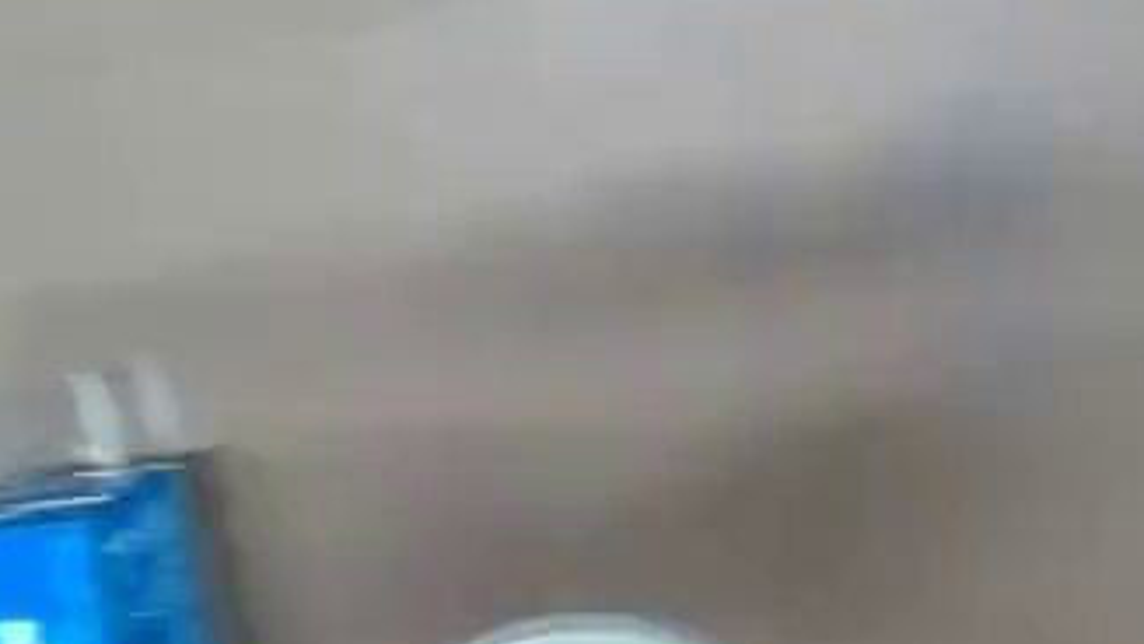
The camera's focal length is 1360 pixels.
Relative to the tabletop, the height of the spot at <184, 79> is 0 millimeters.
